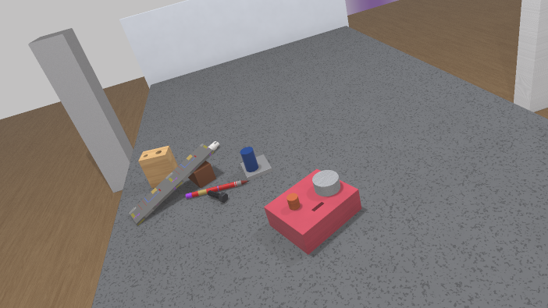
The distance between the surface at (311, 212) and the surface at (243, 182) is 226 mm.
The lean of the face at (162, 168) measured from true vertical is 0°.
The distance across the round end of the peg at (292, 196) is 19 mm.
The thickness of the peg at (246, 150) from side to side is 29 mm.
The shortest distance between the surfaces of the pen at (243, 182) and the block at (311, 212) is 138 mm.
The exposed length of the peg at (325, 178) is 22 mm.
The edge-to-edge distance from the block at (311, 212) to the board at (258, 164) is 128 mm.
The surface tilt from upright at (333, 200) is 89°.
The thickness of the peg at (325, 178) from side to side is 46 mm.
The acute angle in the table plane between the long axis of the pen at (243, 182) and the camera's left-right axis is 5°.
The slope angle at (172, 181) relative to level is 16°.
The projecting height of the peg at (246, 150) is 48 mm.
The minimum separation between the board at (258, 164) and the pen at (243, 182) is 6 mm.
